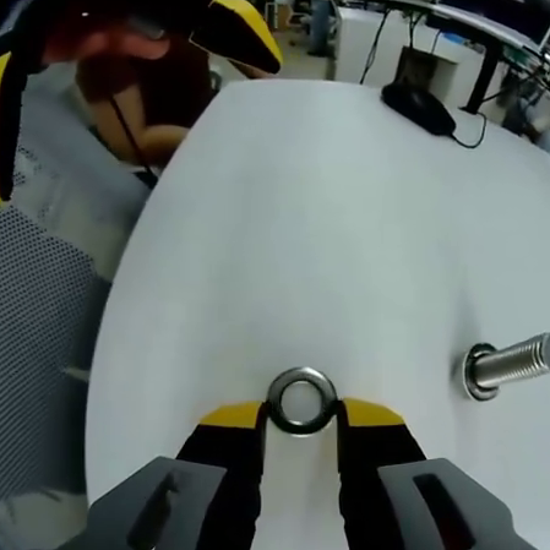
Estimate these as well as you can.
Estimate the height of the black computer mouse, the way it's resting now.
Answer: 3.2 cm
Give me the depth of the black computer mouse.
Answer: 22.9 cm
